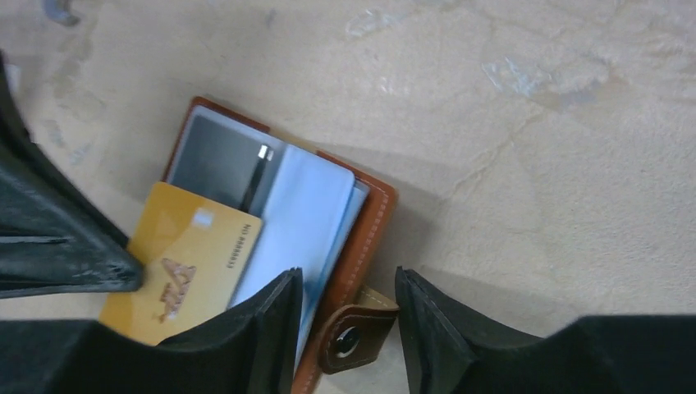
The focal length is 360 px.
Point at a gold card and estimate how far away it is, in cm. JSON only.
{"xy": [194, 238], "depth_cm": 17.0}
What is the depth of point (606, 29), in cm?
13.9
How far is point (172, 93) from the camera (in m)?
0.234
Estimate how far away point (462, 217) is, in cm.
15.6
